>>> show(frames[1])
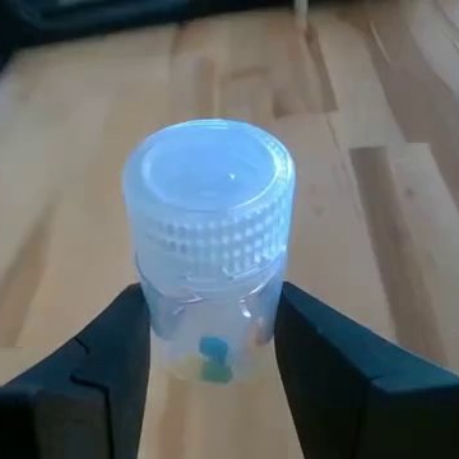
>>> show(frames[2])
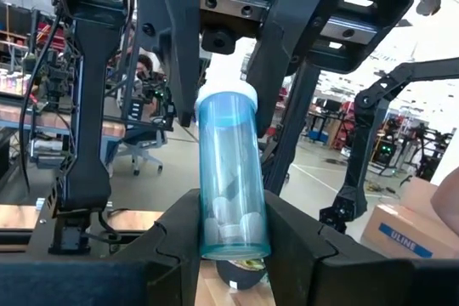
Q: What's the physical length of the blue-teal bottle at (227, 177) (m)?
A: 0.069 metres
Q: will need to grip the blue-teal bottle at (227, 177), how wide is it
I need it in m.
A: 0.022 metres
